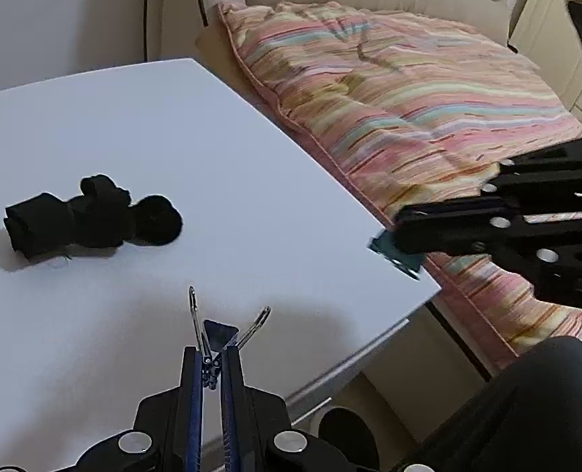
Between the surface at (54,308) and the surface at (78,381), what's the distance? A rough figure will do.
Straight-line distance, the surface at (54,308) to the surface at (78,381): 5 cm.
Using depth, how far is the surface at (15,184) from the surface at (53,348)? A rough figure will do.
As the crow flies, the surface at (15,184) to the surface at (53,348) is 14 cm.
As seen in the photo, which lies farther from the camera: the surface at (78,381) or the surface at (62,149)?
Of the surface at (78,381) and the surface at (62,149), the one sitting further away is the surface at (62,149).
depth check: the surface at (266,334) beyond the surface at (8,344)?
Yes
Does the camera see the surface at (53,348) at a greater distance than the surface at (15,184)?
No
